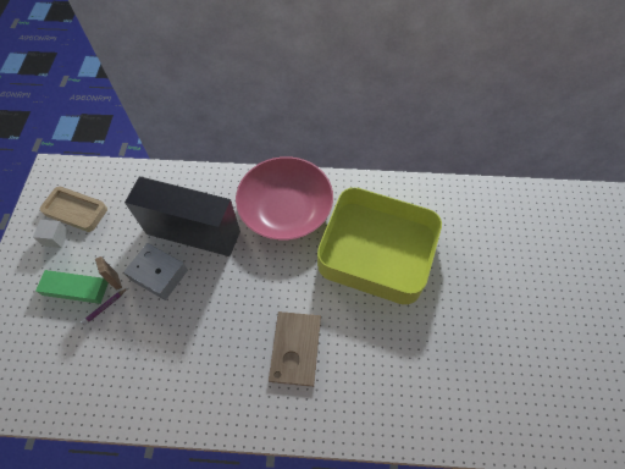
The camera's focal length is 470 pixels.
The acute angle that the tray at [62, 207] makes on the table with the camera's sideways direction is 21°.
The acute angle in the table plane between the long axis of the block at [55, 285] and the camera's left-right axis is 8°.
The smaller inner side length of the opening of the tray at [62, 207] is 4.2 cm.
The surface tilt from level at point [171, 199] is 0°.
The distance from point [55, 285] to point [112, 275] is 10.0 cm.
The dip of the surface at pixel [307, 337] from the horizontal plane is 0°.
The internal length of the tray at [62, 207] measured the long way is 9.1 cm.
